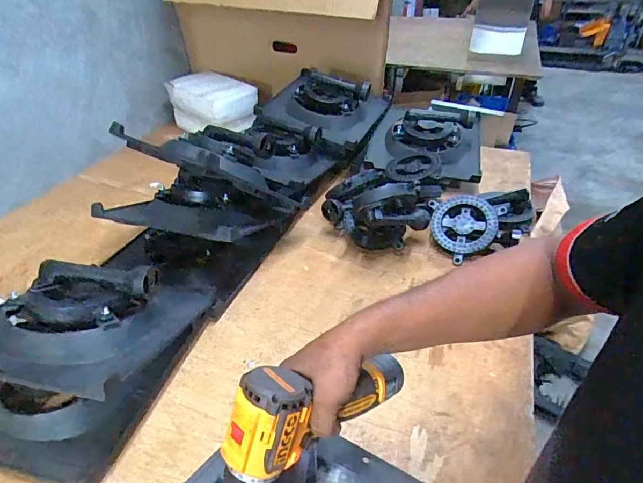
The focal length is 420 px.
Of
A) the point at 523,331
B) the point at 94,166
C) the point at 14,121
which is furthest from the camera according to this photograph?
the point at 94,166

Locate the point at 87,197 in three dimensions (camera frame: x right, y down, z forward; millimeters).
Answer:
(-598, -113, 1067)

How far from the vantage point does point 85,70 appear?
1117mm

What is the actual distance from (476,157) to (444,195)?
166mm

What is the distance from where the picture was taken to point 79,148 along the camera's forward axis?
3.819 feet

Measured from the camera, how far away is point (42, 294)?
57.7 cm

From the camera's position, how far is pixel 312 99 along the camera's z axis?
3.681 feet

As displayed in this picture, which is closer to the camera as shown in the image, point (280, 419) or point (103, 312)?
point (280, 419)

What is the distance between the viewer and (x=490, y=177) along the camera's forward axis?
115.7 centimetres

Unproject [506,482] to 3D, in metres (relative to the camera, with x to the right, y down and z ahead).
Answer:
(0.232, 0.302, 0.525)

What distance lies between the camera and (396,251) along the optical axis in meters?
0.89

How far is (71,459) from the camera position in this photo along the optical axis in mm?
541

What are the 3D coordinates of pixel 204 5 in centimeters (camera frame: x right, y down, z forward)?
(-34.5, -69.8, 123.0)

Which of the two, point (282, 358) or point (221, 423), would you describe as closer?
point (221, 423)

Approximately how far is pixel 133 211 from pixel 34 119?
1.647 ft

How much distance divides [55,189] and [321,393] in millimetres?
1012

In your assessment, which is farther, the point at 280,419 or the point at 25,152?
the point at 25,152

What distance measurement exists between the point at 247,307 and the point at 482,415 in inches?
16.61

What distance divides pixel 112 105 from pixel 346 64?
0.77 meters

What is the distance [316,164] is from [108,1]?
710mm

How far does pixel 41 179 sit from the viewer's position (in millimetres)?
1062

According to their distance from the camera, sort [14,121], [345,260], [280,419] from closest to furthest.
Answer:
[280,419] → [345,260] → [14,121]

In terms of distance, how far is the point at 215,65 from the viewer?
1.48 meters
